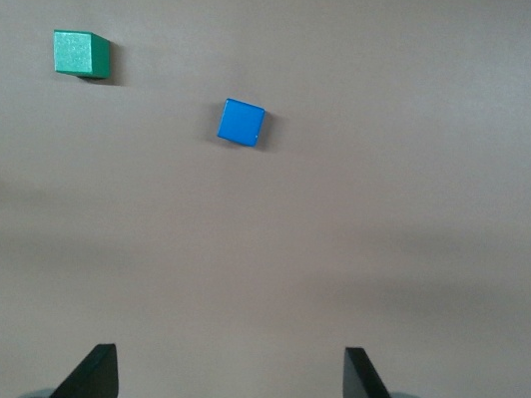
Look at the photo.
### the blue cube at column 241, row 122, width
My estimate is 1.9 inches.

